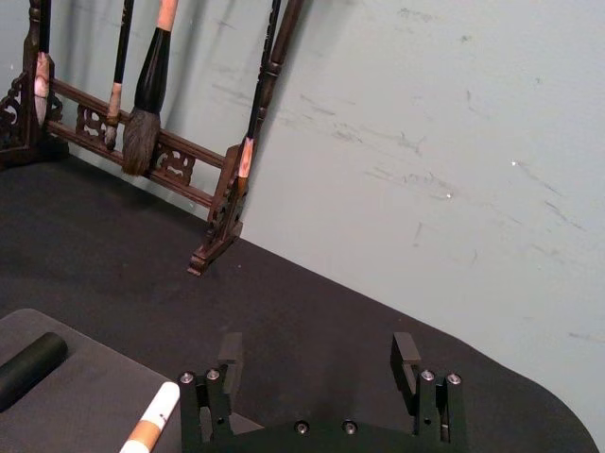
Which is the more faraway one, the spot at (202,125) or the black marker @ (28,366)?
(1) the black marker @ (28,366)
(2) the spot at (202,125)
(2) the spot at (202,125)

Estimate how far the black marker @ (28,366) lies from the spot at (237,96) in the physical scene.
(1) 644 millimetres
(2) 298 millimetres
(2) 298 millimetres

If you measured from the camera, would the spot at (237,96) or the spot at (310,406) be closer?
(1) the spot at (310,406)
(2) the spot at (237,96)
(1) the spot at (310,406)

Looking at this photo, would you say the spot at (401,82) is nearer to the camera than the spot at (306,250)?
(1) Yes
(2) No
(1) Yes

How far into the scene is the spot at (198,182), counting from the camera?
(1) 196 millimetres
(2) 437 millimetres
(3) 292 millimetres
(2) 437 millimetres

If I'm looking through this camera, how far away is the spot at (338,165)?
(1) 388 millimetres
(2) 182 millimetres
(1) 388 millimetres

